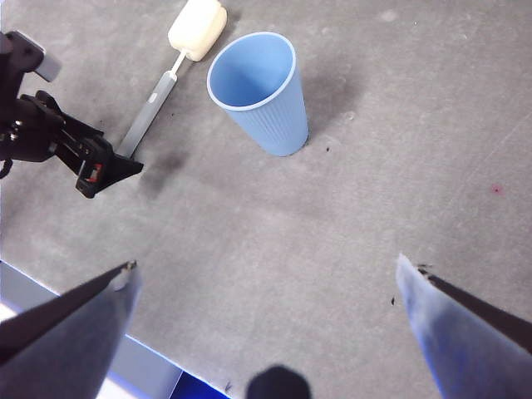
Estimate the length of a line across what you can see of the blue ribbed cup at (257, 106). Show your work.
True span ~ 11.4 cm
Opposite edges: (244, 35), (266, 151)
Apparent span = sqrt((266 - 244)**2 + (151 - 35)**2) = 118 px
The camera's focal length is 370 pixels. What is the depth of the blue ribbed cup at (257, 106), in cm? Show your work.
Depth = focal length * true span / apparent span = 370 * 11.4 / 118 = 35.7 cm
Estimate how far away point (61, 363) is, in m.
0.083
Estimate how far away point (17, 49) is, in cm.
31.5
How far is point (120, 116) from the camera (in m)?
0.511
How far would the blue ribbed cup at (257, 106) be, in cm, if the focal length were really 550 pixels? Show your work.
Depth = focal length * true span / apparent span = 550 * 11.4 / 118 = 53.1 cm
